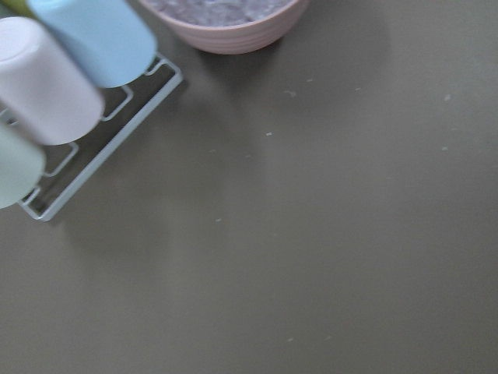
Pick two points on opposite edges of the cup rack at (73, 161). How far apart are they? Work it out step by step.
Real size ≈ 20.9 cm
Edge pixels: (23, 208), (165, 58)
Apparent size = √((165 - 23)² + (208 - 58)²) = 207 px
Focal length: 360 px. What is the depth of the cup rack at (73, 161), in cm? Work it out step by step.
Depth = focal length × real size / apparent size = 360 × 20.9 / 207 = 36.3 cm
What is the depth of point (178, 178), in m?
0.353
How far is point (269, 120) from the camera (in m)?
0.354
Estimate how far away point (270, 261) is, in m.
0.327
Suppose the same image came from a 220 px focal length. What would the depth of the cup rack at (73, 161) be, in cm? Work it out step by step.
Depth = focal length × real size / apparent size = 220 × 20.9 / 207 = 22.2 cm
